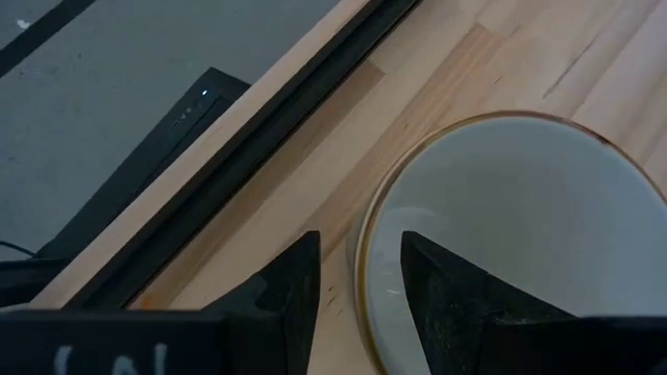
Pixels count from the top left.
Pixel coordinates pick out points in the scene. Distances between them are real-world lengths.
dist the point at <171, 219> to the point at <567, 178>: 0.184 metres
camera depth of the point at <241, 103>: 0.210 metres
the point at <190, 46> or the point at <567, 178> in front: the point at <567, 178>
the point at <300, 82> observed depth: 0.202 metres
